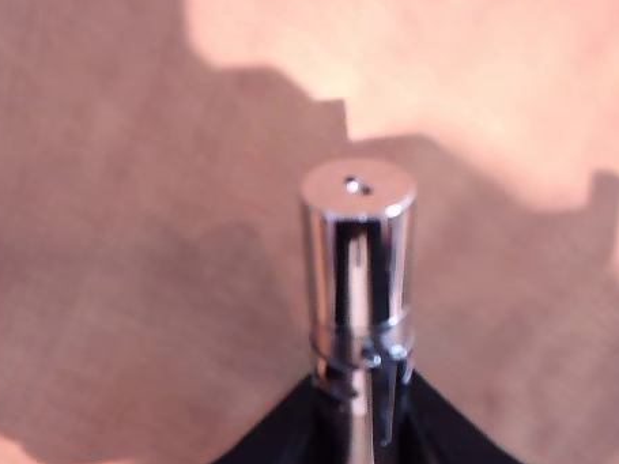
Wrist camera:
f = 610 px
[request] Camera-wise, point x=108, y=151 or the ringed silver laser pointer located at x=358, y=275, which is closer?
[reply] It's the ringed silver laser pointer located at x=358, y=275.
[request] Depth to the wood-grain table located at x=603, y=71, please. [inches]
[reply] Looks like 5.0 inches.
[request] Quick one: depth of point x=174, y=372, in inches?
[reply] 5.8 inches, roughly.
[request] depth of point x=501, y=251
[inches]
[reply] Looks like 5.5 inches.
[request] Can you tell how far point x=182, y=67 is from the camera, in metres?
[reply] It's about 0.124 metres away.
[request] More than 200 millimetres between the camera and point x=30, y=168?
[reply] No
